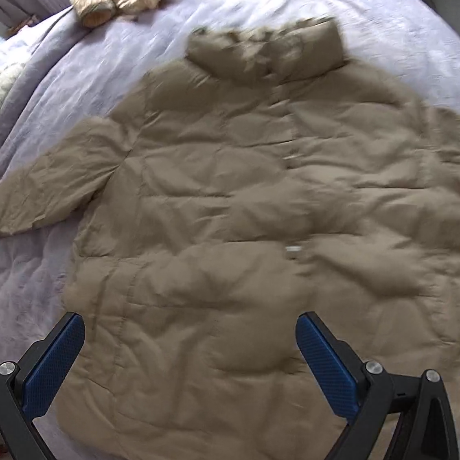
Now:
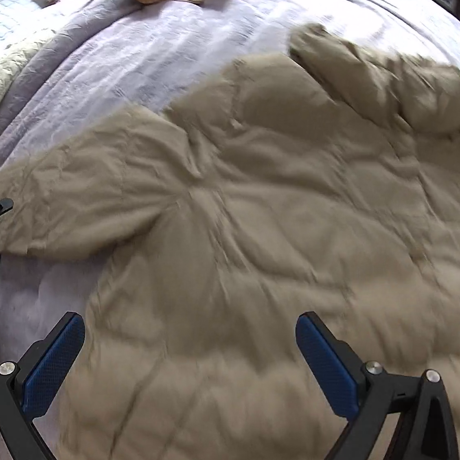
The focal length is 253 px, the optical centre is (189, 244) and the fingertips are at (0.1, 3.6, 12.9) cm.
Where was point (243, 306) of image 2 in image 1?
[158, 214]
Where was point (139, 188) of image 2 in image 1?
[96, 165]
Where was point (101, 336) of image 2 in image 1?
[83, 259]
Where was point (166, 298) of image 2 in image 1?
[117, 224]
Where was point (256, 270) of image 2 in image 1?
[165, 194]
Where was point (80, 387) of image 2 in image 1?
[71, 293]
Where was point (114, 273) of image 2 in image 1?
[88, 218]
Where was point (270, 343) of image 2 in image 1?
[176, 233]
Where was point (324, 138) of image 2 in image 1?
[209, 106]
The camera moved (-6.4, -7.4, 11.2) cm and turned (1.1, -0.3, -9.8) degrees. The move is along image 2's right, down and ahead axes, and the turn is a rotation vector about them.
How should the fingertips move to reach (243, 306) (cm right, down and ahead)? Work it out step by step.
Match in image 1: (158, 214)
Lens distortion: small
Without the rotation = (158, 214) rotated by (-1.1, 0.3, 9.8) degrees = (165, 214)
Shift in y = 214 - 306 = -92 px
Pixels from centre = 214 - 244 = -30 px
Depth = (focal length * move down - pixels from centre * move ahead) / shift = (253 * (-7.4) - (-30) * 11.2) / (-92) = (-1872.2 - (-336)) / (-92) = -1536.2 / (-92) = 16.7 cm
Right of the camera ~ 3.7 cm
Down from the camera ~ 4.2 cm
From the fingertips = (right, down, depth) - fingertips = (3.7, 4.2, 16.7) - (0.1, 3.6, 12.9) = (3.6, 0.6, 3.8) cm
Is that point where the fingertips would close? no
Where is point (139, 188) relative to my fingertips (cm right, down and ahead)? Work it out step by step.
Match in image 1: (96, 165)
Lens distortion: too large to triangulate
Depth by eye ~ 21.0 cm
Right of the camera ~ -4.3 cm
Down from the camera ~ -4.8 cm
From the fingertips = (right, down, depth) - fingertips = (-4.3, -4.8, 21.0) - (0.1, 3.6, 12.9) = (-4.4, -8.4, 8.1) cm
Is that point where the fingertips would close? no
